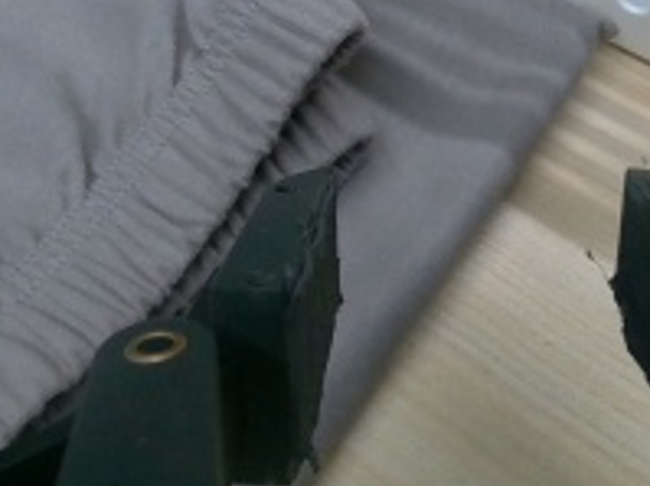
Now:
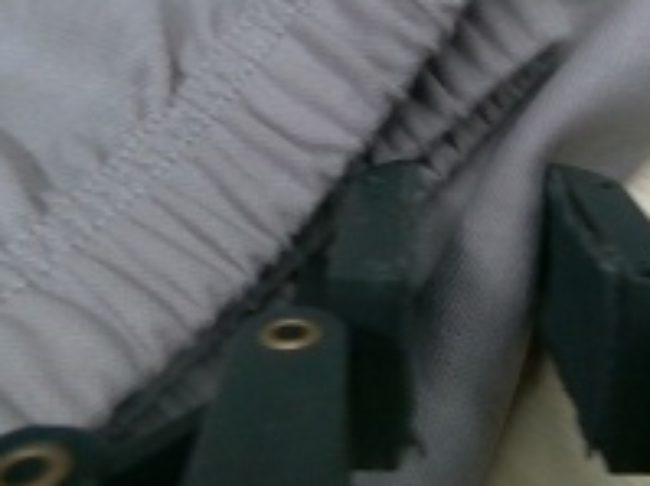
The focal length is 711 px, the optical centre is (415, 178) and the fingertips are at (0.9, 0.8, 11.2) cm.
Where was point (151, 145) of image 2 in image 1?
[72, 227]
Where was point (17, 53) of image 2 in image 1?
out of view
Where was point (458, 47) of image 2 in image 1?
[293, 144]
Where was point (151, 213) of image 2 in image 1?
[72, 275]
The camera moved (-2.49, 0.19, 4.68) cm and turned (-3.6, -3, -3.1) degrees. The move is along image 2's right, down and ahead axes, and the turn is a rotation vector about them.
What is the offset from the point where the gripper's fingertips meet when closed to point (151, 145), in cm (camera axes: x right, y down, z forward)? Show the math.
In image 1: (72, 227)
Lens distortion: small
Without the rotation = (72, 227) rotated by (3.6, 3, 3.1) degrees = (116, 164)
Parallax in x = 116 - 151 = -35 px
Pixels from centre = 116 - 415 = -299 px
Depth = (focal length · move right - pixels from centre · move ahead) / parallax = (711 · (-2.49) - (-299) · 4.68) / (-35) = (-1770.39 - (-1399.32)) / (-35) = -371.07 / (-35) = 10.6 cm
Right of the camera = (x - centre x) · depth / focal length = (151 - 415) · 10.6 / 711 = -3.9 cm
Down from the camera = (y - centre y) · depth / focal length = (145 - 178) · 10.6 / 711 = -0.5 cm
Offset = (right, down, depth) - fingertips = (-3.9, -0.5, 10.6) - (0.9, 0.8, 11.2) = (-4.8, -1.3, -0.6) cm
Between the fingers? maybe
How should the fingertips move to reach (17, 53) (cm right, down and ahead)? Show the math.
In image 1: out of view, so can't triangulate
Depth by eye ≈ 11.4 cm
Right of the camera = (x - centre x) · depth / focal length = (17 - 415) · 11.4 / 711 = -6.4 cm
Down from the camera = (y - centre y) · depth / focal length = (53 - 178) · 11.4 / 711 = -2.0 cm
Offset = (right, down, depth) - fingertips = (-6.4, -2.0, 11.4) - (0.9, 0.8, 11.2) = (-7.3, -2.8, 0.2) cm
Between the fingers? no
